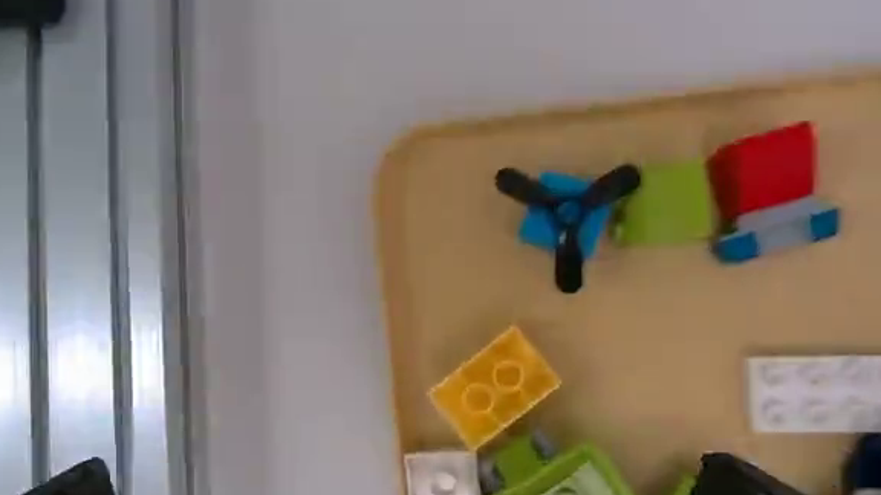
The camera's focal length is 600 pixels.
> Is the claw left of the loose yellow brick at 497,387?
Yes
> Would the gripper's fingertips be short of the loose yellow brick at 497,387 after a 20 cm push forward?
No
